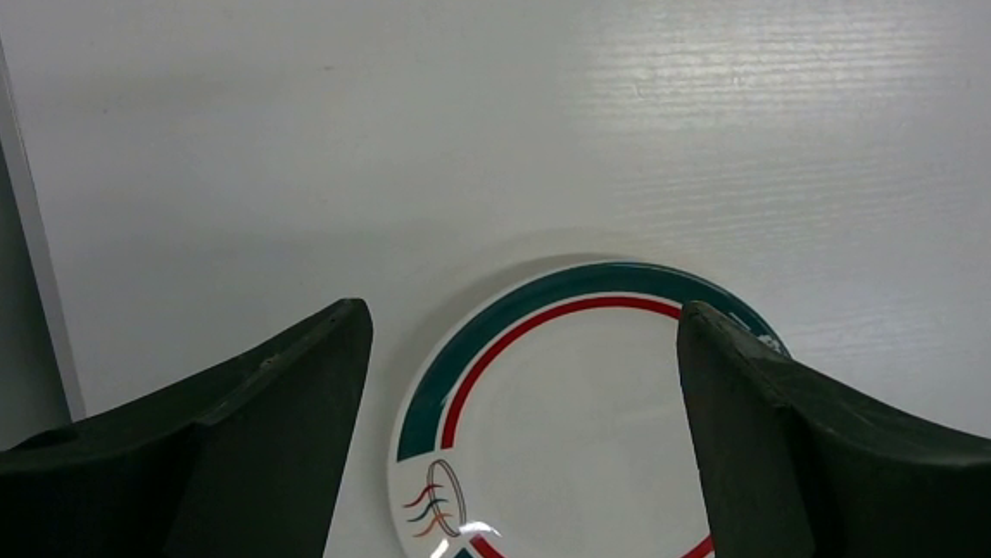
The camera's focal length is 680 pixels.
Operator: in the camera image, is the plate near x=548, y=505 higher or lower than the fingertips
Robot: The plate near x=548, y=505 is lower in the camera image.
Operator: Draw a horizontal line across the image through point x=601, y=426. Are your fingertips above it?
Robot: Yes.
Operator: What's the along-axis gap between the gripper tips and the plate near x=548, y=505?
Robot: It's 18 mm.
